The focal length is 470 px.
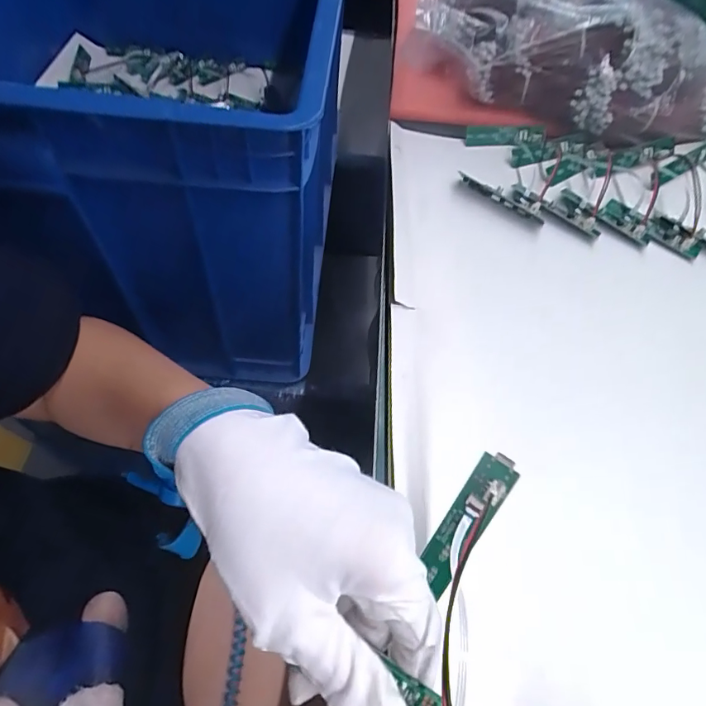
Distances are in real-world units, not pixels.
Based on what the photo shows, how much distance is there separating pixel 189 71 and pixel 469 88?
413 mm

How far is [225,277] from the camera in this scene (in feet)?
1.418

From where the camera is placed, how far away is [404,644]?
0.162 m

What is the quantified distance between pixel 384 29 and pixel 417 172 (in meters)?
0.784

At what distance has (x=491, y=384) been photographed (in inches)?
21.59

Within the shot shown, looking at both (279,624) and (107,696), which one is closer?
(279,624)

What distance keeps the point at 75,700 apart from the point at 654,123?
0.648 metres

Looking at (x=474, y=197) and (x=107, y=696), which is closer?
(x=107, y=696)

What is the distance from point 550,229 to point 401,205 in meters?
0.137

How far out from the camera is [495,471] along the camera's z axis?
20.2 centimetres

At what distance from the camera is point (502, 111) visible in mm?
477

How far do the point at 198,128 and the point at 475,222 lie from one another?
26.6 centimetres

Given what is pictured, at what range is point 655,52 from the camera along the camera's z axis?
0.436 metres

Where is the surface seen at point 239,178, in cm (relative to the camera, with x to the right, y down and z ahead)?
(-6.8, -10.5, 28.2)

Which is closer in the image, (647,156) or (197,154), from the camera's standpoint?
(197,154)

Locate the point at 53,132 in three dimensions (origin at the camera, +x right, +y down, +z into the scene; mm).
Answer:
(-165, -122, 258)

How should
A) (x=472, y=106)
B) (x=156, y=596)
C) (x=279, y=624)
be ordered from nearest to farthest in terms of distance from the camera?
(x=279, y=624) → (x=156, y=596) → (x=472, y=106)

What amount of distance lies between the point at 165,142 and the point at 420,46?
1.039 ft

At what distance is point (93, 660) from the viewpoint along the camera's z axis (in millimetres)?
273

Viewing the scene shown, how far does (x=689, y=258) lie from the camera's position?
0.393 m

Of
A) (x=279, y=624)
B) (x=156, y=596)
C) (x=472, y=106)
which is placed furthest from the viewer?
(x=472, y=106)

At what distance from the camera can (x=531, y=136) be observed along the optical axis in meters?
0.467

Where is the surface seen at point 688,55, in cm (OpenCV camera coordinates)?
(32.7, -29.0, 45.7)
